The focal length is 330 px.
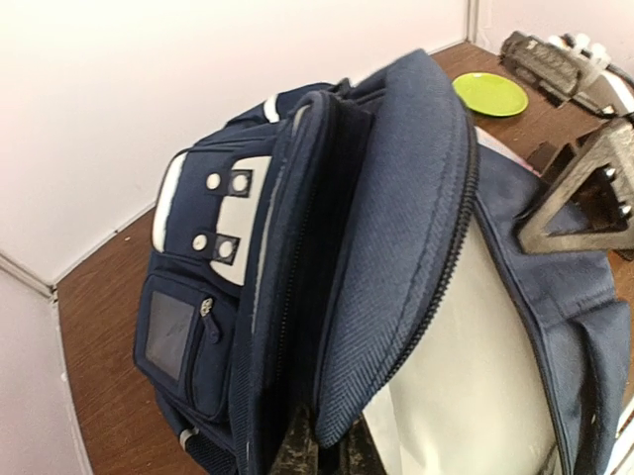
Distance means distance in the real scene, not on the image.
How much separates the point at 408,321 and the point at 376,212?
29 millimetres

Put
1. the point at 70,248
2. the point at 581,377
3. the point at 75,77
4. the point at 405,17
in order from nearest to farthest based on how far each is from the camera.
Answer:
the point at 581,377, the point at 75,77, the point at 70,248, the point at 405,17

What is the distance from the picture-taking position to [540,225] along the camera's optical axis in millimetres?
157

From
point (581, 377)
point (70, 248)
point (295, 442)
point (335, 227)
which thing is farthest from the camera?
point (70, 248)

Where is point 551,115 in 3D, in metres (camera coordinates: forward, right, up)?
(0.511, 0.440, 0.257)

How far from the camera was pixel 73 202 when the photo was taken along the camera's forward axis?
47.7 cm

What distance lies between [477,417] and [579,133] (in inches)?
22.33

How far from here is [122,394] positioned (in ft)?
1.24

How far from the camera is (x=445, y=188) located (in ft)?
0.26

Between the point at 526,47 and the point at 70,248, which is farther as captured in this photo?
the point at 70,248

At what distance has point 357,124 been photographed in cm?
10.6

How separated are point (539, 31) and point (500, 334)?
2.485 ft

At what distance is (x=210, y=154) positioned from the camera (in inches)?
6.65

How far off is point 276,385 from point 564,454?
0.26 metres

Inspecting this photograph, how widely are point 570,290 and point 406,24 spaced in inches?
26.11

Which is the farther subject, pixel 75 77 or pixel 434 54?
pixel 434 54

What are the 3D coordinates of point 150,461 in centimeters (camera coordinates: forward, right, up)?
(32.5, -22.4, -27.4)

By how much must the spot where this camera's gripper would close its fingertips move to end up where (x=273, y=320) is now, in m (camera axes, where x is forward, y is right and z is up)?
(0.003, -0.016, 0.031)

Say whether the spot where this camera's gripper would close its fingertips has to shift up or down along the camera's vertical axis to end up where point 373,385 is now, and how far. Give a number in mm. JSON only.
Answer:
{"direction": "up", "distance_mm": 20}

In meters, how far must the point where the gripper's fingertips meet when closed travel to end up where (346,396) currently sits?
0.03

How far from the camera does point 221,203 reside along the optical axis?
0.519 feet

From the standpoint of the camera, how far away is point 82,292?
49.0 centimetres

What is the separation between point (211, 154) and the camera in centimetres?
16.8

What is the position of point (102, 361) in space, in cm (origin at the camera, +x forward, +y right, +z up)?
(41.0, -34.0, -17.5)

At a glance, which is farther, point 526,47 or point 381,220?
point 526,47

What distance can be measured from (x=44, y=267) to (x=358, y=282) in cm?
71.7

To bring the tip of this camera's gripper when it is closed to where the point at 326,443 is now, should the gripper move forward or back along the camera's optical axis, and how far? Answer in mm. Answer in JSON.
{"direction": "back", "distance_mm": 21}
